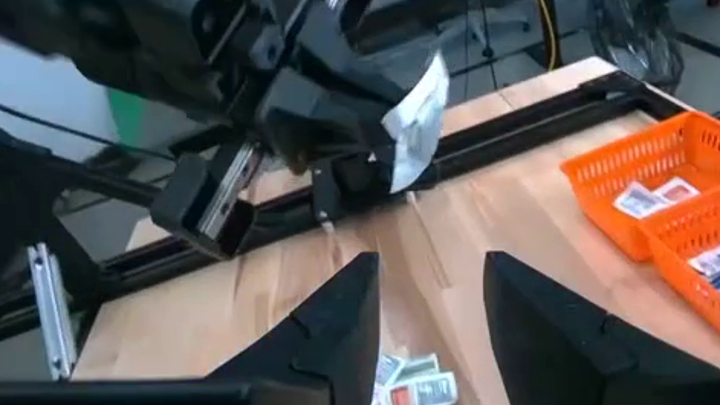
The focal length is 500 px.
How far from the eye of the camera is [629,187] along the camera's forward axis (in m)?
0.479

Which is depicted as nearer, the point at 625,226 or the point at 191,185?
the point at 191,185

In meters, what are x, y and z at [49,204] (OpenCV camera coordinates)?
(-0.345, 0.001, 0.569)

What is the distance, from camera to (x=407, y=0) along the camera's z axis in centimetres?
86.9

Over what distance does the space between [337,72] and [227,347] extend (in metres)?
0.366

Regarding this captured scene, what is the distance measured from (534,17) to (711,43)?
113.6 cm

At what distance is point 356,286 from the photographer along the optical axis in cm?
8.6

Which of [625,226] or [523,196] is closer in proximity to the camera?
[625,226]

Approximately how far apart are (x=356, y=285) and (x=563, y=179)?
50.9 cm

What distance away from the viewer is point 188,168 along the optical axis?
0.712 ft

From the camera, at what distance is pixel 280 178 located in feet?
2.472

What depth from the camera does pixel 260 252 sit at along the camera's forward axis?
0.624 m

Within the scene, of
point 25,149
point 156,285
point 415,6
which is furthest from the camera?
point 415,6

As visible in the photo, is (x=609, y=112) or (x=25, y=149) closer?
(x=25, y=149)

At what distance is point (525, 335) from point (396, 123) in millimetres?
123

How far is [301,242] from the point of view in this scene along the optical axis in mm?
613

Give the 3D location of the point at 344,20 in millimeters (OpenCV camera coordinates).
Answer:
(-9, -106, 283)

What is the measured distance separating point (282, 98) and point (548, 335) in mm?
176

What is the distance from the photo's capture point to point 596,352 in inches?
2.43

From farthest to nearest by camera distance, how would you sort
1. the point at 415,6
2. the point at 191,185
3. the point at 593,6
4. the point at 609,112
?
the point at 593,6 > the point at 415,6 > the point at 609,112 > the point at 191,185

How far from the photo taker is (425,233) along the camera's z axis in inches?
21.57

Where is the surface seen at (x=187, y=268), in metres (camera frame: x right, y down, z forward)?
(-0.217, 0.082, 0.640)

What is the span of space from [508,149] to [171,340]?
44.7 centimetres
